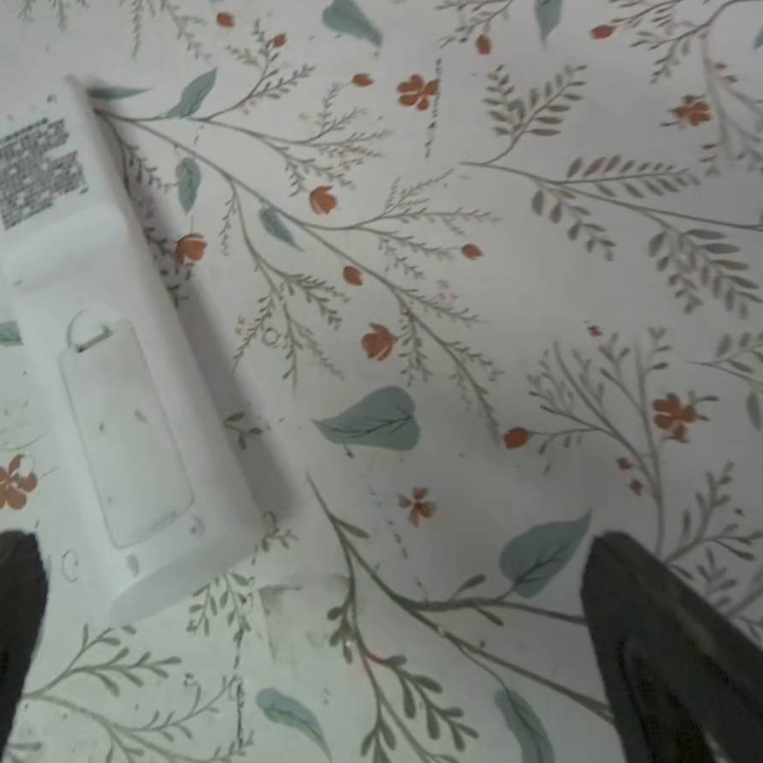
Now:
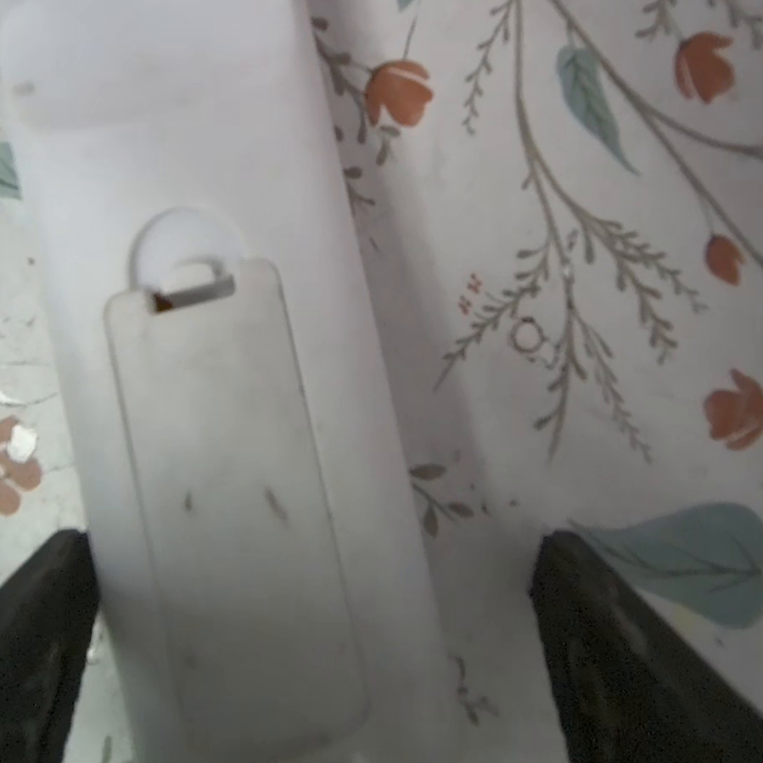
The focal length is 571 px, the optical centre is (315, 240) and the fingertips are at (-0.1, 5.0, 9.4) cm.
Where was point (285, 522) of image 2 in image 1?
[145, 422]
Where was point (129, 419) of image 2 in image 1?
[72, 400]
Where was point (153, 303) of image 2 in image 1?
[77, 349]
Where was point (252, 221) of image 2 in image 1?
[118, 305]
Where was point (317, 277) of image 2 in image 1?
[149, 318]
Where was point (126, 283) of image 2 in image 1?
[66, 344]
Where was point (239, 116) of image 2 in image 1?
[107, 267]
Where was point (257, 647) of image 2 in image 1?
[139, 483]
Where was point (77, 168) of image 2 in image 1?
[40, 304]
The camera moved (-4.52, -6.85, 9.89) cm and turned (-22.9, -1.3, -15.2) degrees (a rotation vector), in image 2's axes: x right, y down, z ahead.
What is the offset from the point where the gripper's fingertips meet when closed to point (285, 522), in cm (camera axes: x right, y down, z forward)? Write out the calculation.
In image 1: (145, 422)
Lens distortion: small
With the camera's turn undone = (145, 422) rotated by (22.9, 1.3, 15.2) degrees = (153, 143)
Disparity in y = 143 - 522 = -379 px
Pixels from centre = 143 - 240 = -97 px
Depth = (focal length * move down - pixels from centre * move ahead) / disparity = (571 * (-6.85) - (-97) * 9.89) / (-379) = (-3911.35 - (-959.33)) / (-379) = -2952.02 / (-379) = 7.8 cm
Right of the camera: about -0.4 cm
Down from the camera: about 3.6 cm
Offset = (right, down, depth) - fingertips = (-0.4, 3.6, 7.8) - (-0.1, 5.0, 9.4) = (-0.3, -1.4, -1.6) cm
Would the fingertips close on that exact spot? no
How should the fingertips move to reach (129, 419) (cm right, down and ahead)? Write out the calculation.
In image 1: (72, 400)
Lens distortion: small
With the camera's turn undone = (72, 400) rotated by (22.9, 1.3, 15.2) degrees = (86, 103)
Disparity in y = 103 - 419 = -316 px
Pixels from centre = 103 - 240 = -137 px
Depth = (focal length * move down - pixels from centre * move ahead) / disparity = (571 * (-6.85) - (-137) * 9.89) / (-316) = (-3911.35 - (-1354.93)) / (-316) = -2556.42 / (-316) = 8.1 cm
Right of the camera = (x - centre x) * depth / focal length = (129 - 315) * 8.1 / 571 = -2.6 cm
Down from the camera = (y - centre y) * depth / focal length = (419 - 240) * 8.1 / 571 = 2.5 cm
Offset = (right, down, depth) - fingertips = (-2.6, 2.5, 8.1) - (-0.1, 5.0, 9.4) = (-2.5, -2.5, -1.3) cm
Would the fingertips close on that exact spot? no
